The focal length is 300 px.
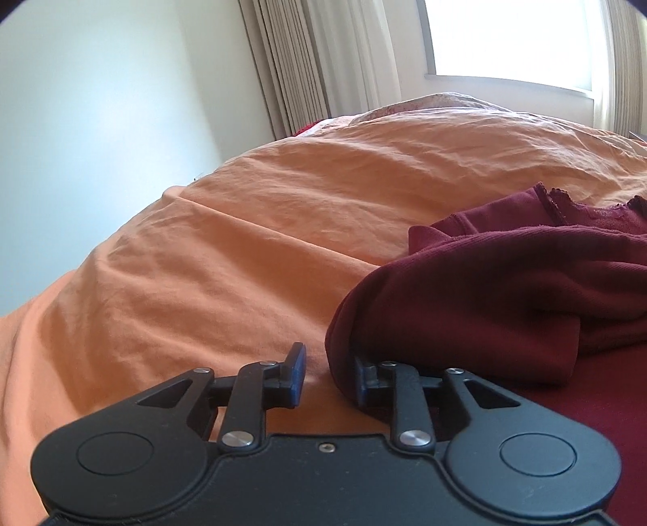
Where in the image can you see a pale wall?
[101, 121]

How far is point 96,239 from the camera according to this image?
1089 mm

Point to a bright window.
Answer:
(505, 36)

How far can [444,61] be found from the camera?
1776 millimetres

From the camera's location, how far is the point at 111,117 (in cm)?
102.2

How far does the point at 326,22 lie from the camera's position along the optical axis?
1704 mm

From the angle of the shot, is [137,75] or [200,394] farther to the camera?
[137,75]

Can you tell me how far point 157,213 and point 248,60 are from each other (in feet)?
7.921

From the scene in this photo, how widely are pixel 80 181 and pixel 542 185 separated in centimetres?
153.5

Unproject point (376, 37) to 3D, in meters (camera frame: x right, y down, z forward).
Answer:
(0.356, -1.791, 1.680)

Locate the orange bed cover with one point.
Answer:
(242, 242)

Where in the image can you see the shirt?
(505,291)

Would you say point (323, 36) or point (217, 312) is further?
point (323, 36)

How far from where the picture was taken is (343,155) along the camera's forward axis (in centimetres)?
32.0

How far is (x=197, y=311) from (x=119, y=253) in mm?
135

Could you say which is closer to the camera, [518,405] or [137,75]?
[518,405]

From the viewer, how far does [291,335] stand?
0.179 meters

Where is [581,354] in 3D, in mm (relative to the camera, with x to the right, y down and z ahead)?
(144, 42, 123)

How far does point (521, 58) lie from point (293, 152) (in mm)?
2545

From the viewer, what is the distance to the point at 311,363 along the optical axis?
16.4 centimetres

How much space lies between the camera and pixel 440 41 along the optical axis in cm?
166.6
